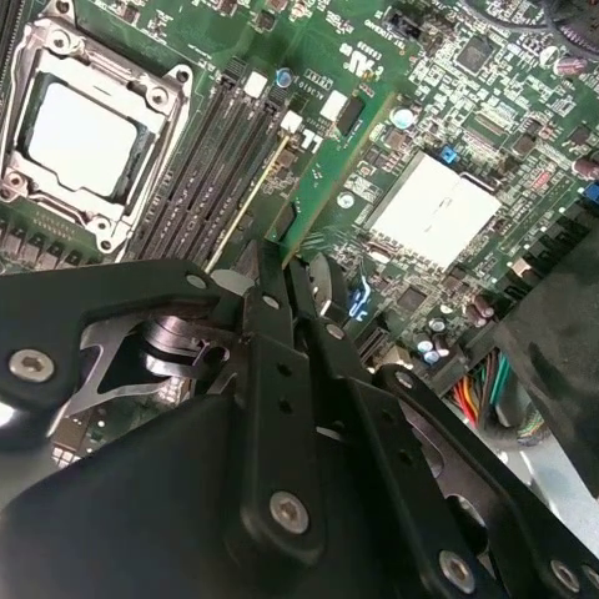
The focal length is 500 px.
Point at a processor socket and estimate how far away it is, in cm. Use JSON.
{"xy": [94, 125], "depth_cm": 22.2}
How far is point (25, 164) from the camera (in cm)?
23.4
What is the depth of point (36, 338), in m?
0.079
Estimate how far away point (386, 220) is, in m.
0.229
